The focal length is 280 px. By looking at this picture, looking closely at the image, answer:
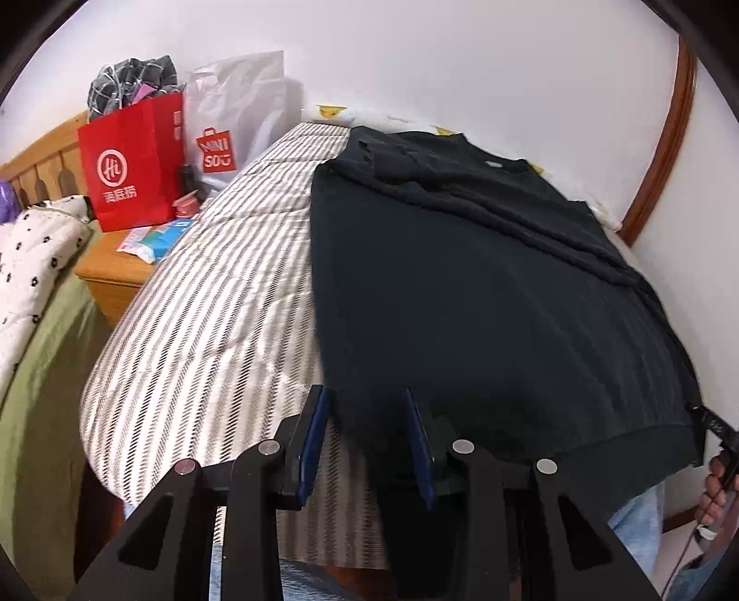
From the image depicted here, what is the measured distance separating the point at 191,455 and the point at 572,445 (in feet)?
0.678

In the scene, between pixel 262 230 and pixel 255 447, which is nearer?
pixel 255 447

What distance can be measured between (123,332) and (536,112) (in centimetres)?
78.1

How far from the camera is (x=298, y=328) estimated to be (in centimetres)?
14.5

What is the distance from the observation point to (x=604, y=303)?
0.745ft

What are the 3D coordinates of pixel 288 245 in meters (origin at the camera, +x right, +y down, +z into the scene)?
(-0.053, -0.051, 0.188)

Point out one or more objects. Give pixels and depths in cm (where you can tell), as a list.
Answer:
- white shopping bag (231, 120): 37.4 cm
- wooden nightstand (111, 273)
- red paper bag (132, 171)
- striped mattress (208, 315): 13.9 cm

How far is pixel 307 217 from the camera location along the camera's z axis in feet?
0.716

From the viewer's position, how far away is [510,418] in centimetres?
13.7

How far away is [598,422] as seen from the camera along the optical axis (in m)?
0.138

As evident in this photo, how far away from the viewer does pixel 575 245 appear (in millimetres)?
271

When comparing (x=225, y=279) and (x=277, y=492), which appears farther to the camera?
(x=225, y=279)

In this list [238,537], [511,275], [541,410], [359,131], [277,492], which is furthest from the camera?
[359,131]

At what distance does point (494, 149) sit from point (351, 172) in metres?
0.457

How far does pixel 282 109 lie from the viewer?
429 mm

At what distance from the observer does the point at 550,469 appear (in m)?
0.064

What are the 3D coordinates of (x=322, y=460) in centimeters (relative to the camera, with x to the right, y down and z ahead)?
(-1.8, 5.8, 10.6)

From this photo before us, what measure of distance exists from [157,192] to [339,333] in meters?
0.508
